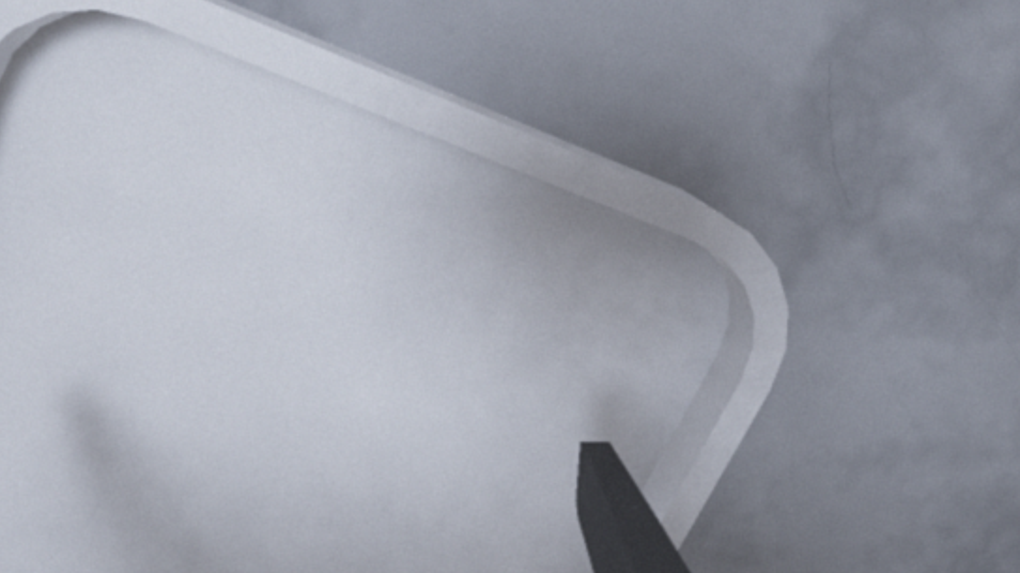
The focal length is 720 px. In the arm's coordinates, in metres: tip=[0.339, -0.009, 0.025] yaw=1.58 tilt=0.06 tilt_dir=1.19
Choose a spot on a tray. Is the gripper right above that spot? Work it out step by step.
Tray: pixel (275, 331)
Where the gripper would land: (298, 364)
Offset right in the picture ≈ -0.004 m
Offset up in the picture ≈ 0.006 m
Picture right, in the arm's axes = (cos(yaw), sin(yaw)) = (cos(1.58), sin(1.58)) = (-0.009, 1.000)
Picture up, in the arm's axes = (-sin(yaw), cos(yaw)) = (-1.000, -0.009)
Move = offset right * picture right + offset up * picture up = -0.004 * (-0.009, 1.000) + 0.006 * (-1.000, -0.009) = (-0.006, -0.004) m
Target = tip + move = (0.339, -0.009) + (-0.006, -0.004) = (0.333, -0.013) m
Distance to move = sqrt((-0.006)^2 + (-0.004)^2) = 0.007 m
Lined up (within 0.02 m)? 0.007 < 0.02, so yes
